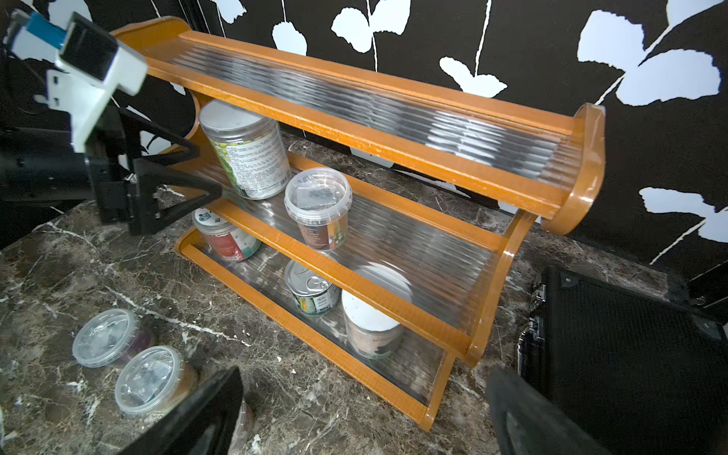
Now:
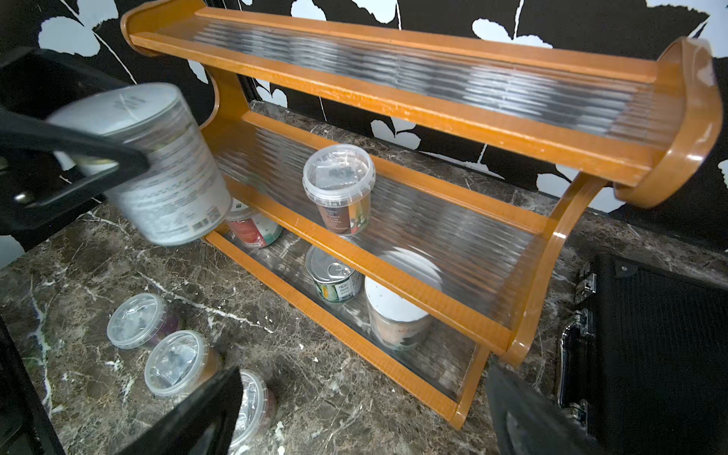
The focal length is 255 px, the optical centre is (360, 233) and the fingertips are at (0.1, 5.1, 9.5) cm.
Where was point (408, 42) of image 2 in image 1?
[381, 84]
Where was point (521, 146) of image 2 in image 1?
[469, 184]
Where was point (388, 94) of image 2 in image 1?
[363, 133]
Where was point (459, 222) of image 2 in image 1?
[429, 240]
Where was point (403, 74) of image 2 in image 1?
[376, 113]
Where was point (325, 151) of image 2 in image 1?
[306, 173]
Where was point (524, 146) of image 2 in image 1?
[471, 184]
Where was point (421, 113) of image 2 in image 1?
[390, 151]
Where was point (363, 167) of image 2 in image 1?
[341, 189]
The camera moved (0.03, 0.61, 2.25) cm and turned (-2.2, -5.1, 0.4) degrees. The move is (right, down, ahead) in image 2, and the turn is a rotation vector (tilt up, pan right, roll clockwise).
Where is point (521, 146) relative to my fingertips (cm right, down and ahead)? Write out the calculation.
In image 1: (469, 184)
Lens distortion: small
Corrected for the turn = (469, 184) rotated by (2.2, 5.1, -0.4) degrees = (498, 170)
Shift in y = 170 − 146 = 24 px
Pixels from centre = 170 − 233 = -63 px
Depth = (focal length × move down − pixels from centre × move ahead) ÷ shift = (255 × 0.61 − (-63) × 2.25) ÷ 24 = (155.55 − (-141.75)) ÷ 24 = 297.3 ÷ 24 = 12.4 cm
Right of the camera ≈ 7.9 cm
Down from the camera ≈ -4.0 cm
Offset = (right, down, depth) − fingertips = (7.9, -4.0, 12.4) − (0.1, 5.1, 9.5) = (7.8, -9.1, 2.9) cm
Would closing now pinch that exact spot? no
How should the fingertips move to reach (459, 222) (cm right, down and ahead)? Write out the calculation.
In image 1: (429, 240)
Lens distortion: small
Corrected for the turn = (429, 240) rotated by (2.2, 5.1, -0.4) degrees = (454, 230)
Shift in y = 230 − 222 = 8 px, too small to triangulate
Estimated depth ≈ 27.8 cm
Right of the camera = (x − centre x) × depth ÷ focal length = (459 − 360) × 27.8 ÷ 255 = 10.8 cm
Down from the camera = (y − centre y) × depth ÷ focal length = (222 − 233) × 27.8 ÷ 255 = -1.2 cm
Offset = (right, down, depth) − fingertips = (10.8, -1.2, 27.8) − (0.1, 5.1, 9.5) = (10.7, -6.3, 18.3) cm
Would closing now pinch that exact spot? no
